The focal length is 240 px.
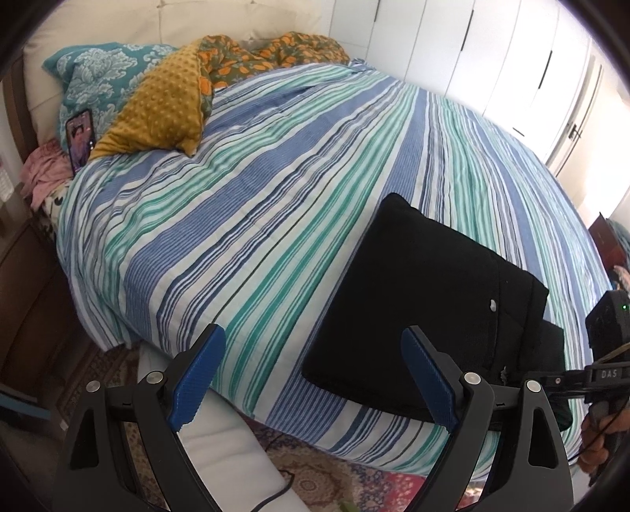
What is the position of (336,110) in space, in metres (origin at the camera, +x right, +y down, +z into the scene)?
(0.064, -0.393, 0.553)

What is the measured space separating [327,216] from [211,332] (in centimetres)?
25.1

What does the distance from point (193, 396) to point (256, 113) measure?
0.58 metres

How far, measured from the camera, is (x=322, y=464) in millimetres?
477

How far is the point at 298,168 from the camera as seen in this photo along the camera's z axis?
38.2cm

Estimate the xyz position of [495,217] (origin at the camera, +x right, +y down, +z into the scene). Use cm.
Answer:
(39.0, -9.1, 40.6)

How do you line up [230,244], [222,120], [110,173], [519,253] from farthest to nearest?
[222,120] → [519,253] → [110,173] → [230,244]

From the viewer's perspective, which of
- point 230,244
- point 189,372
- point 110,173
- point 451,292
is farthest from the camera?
point 110,173

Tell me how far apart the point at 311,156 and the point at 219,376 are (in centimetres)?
37.7

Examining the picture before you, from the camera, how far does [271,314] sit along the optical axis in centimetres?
21.2

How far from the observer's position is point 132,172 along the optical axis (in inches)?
12.87

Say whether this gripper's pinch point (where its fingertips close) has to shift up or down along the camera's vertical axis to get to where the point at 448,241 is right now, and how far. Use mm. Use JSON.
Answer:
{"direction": "up", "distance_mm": 56}

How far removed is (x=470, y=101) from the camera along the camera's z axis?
151.7cm

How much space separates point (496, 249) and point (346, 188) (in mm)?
296

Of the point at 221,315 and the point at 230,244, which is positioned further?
the point at 230,244

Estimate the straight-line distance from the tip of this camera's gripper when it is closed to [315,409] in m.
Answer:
0.10

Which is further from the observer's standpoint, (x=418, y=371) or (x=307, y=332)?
(x=307, y=332)

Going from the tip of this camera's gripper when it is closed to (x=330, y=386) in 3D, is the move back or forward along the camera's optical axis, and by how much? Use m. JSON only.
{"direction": "forward", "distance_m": 0.045}

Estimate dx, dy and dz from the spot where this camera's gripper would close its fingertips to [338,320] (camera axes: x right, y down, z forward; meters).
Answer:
(0.023, 0.015, 0.072)

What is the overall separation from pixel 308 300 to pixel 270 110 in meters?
0.49

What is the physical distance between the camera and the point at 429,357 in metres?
0.08

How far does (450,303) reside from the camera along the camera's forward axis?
0.19m

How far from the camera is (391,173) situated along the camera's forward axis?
1.366ft

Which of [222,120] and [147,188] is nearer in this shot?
[147,188]

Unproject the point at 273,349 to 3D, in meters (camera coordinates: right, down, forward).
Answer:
(-0.032, 0.074, 0.193)

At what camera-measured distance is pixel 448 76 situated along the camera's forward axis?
1.46 m

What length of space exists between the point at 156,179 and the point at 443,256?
41.2 centimetres
